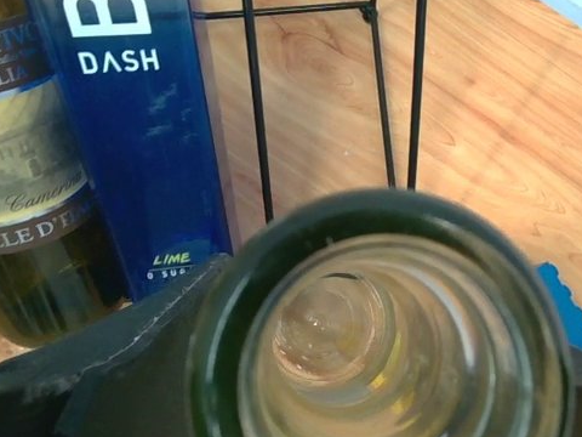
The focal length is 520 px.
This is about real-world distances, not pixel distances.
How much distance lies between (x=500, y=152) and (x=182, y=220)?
239mm

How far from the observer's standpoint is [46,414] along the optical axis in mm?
66

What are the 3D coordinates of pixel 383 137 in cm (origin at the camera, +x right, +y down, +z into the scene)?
(6.7, -5.7, 36.4)

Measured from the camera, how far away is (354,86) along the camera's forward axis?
38.0cm

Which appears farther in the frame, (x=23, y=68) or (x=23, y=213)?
(x=23, y=213)

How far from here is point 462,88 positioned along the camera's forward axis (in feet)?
1.249

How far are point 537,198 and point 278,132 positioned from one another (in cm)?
19.5

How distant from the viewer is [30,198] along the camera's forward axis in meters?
0.248

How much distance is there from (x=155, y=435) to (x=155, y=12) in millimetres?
159

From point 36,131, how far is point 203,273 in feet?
0.485

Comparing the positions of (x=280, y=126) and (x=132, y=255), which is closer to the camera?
(x=132, y=255)

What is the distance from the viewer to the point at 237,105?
14.86 inches

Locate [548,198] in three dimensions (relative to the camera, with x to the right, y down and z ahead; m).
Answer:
(0.189, -0.015, 0.363)

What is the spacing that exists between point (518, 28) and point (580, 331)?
237 millimetres

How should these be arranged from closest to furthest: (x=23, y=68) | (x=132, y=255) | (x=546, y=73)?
(x=23, y=68) → (x=132, y=255) → (x=546, y=73)

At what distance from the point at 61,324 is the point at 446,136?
0.275 meters

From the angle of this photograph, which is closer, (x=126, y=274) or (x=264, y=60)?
(x=126, y=274)

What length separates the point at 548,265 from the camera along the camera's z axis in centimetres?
33.2

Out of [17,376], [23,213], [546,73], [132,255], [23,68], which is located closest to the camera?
[17,376]

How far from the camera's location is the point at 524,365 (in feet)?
0.236

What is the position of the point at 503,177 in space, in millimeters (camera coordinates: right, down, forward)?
(156, -30, 366)

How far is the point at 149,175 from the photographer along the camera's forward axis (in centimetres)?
24.7

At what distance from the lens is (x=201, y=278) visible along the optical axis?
0.127 m
